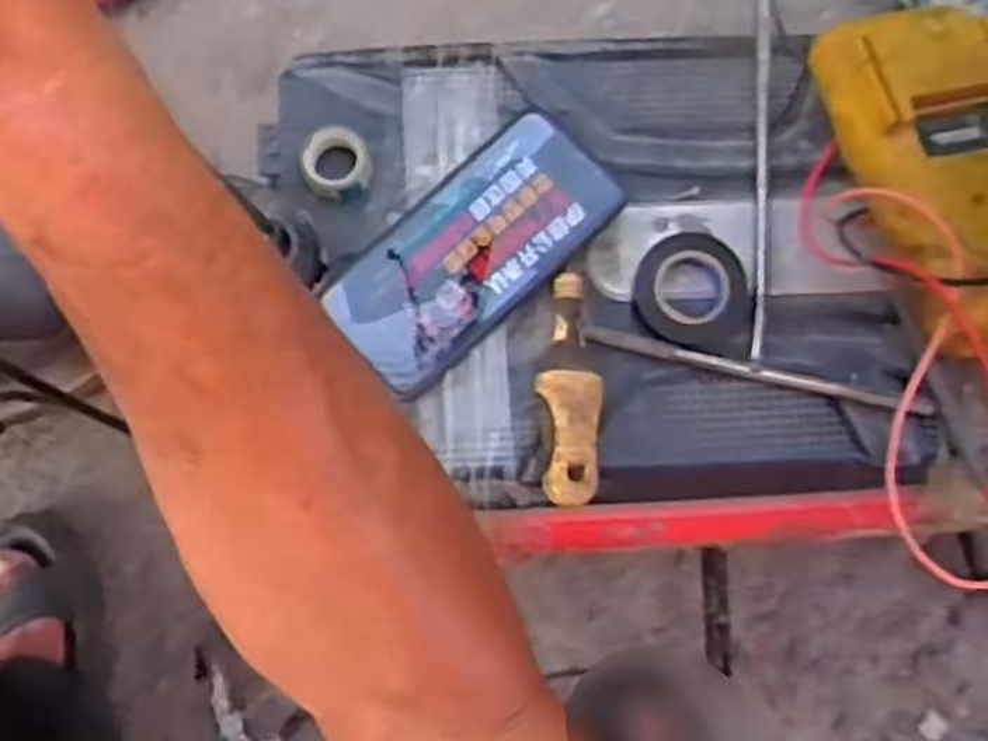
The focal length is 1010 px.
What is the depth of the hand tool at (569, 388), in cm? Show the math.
Opposite edges: (569, 270), (569, 506)
True size across the view ≈ 11.9 cm
Size in the image = 506 − 270 = 236 px
Distance from the camera = focal length × true size / size in the image = 1010 × 11.9 / 236 = 50.9 cm
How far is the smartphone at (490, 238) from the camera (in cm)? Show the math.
Opposite edges: (360, 353), (581, 149)
True size across the view ≈ 15.7 cm
Size in the image = √((581 − 360)² + (353 − 149)²) = 301 px
Distance from the camera = focal length × true size / size in the image = 1010 × 15.7 / 301 = 52.7 cm
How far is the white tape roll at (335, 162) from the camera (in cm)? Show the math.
Opposite edges: (335, 125), (335, 199)
True size across the view ≈ 4.0 cm
Size in the image = 199 − 125 = 74 px
Distance from the camera = focal length × true size / size in the image = 1010 × 4.0 / 74 = 54.6 cm
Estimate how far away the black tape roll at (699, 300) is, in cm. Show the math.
Opposite edges: (693, 232), (693, 348)
True size across the view ≈ 6.0 cm
Size in the image = 348 − 232 = 116 px
Distance from the camera = focal length × true size / size in the image = 1010 × 6.0 / 116 = 52.2 cm
